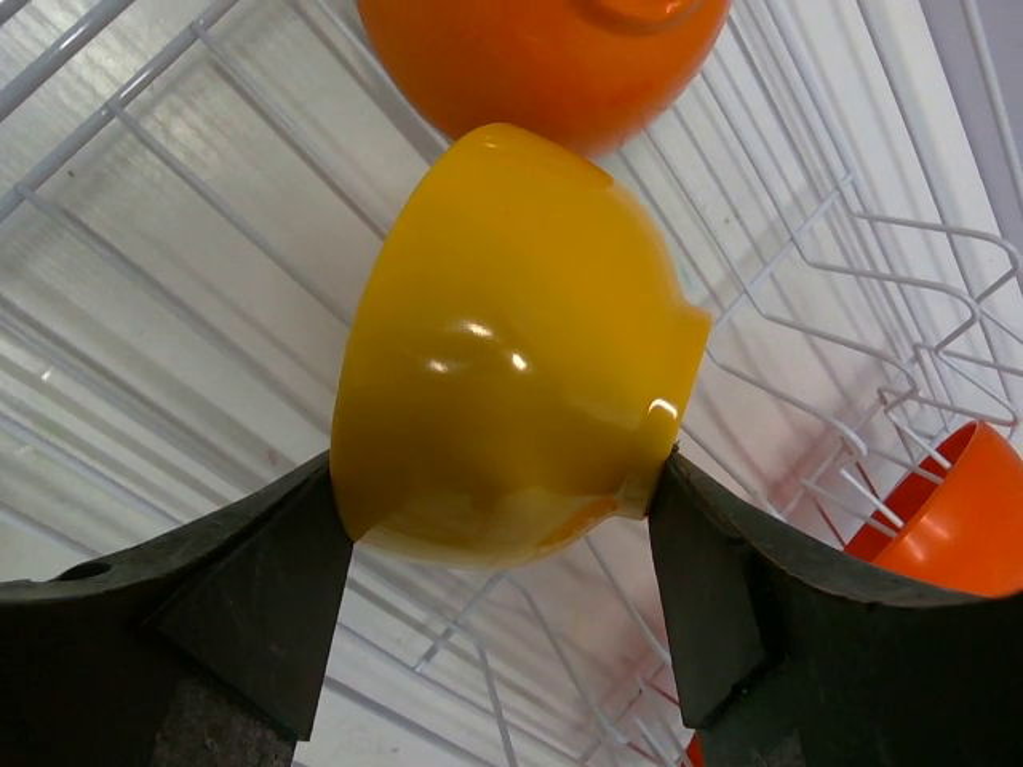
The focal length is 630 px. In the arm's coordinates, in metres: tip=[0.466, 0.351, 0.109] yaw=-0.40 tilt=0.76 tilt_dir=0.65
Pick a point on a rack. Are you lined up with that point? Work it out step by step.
Rack: pixel (211, 166)
Spot straight below the gripper: (502, 457)
Offset right in the image ≈ -0.057 m
Offset up in the image ≈ 0.071 m
Image right, in the arm's axes = (cos(yaw), sin(yaw)) = (cos(-0.40), sin(-0.40)) = (0.921, -0.389)
Image up, in the arm's axes = (-sin(yaw), cos(yaw)) = (0.389, 0.921)
Move = offset right × image right + offset up × image up = -0.057 × (0.921, -0.389) + 0.071 × (0.389, 0.921) = (-0.025, 0.088) m
Goal = tip + move = (0.466, 0.351) + (-0.025, 0.088) = (0.441, 0.439) m
Length of the move = √((-0.025)² + 0.088²) = 0.091 m
Lined up (within 0.02 m)? 0.091 ≥ 0.02, so no
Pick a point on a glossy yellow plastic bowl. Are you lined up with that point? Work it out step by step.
Glossy yellow plastic bowl: pixel (528, 342)
Spot straight below the gripper: (502, 457)
Offset right in the image ≈ -0.005 m (measured parallel to the ground, though from here the point appears right of the landing spot)
Offset up in the image ≈ 0.033 m
Image right, in the arm's axes = (cos(yaw), sin(yaw)) = (cos(-0.40), sin(-0.40)) = (0.921, -0.389)
Image up, in the arm's axes = (-sin(yaw), cos(yaw)) = (0.389, 0.921)
Move = offset right × image right + offset up × image up = -0.005 × (0.921, -0.389) + 0.033 × (0.389, 0.921) = (0.008, 0.032) m
Goal = tip + move = (0.466, 0.351) + (0.008, 0.032) = (0.474, 0.383) m
Length of the move = √(0.008² + 0.032²) = 0.033 m
Lined up (within 0.02 m)? 0.033 ≥ 0.02, so no
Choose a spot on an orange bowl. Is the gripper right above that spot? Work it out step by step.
Orange bowl: pixel (577, 72)
Spot straight below the gripper: (502, 457)
Offset right in the image ≈ 0.031 m
Offset up in the image ≈ 0.091 m
Image right, in the arm's axes = (cos(yaw), sin(yaw)) = (cos(-0.40), sin(-0.40)) = (0.921, -0.389)
Image up, in the arm's axes = (-sin(yaw), cos(yaw)) = (0.389, 0.921)
Move = offset right × image right + offset up × image up = 0.031 × (0.921, -0.389) + 0.091 × (0.389, 0.921) = (0.064, 0.072) m
Goal = tip + move = (0.466, 0.351) + (0.064, 0.072) = (0.530, 0.423) m
Length of the move = √(0.064² + 0.072²) = 0.096 m
Lined up (within 0.02 m)? 0.096 ≥ 0.02, so no
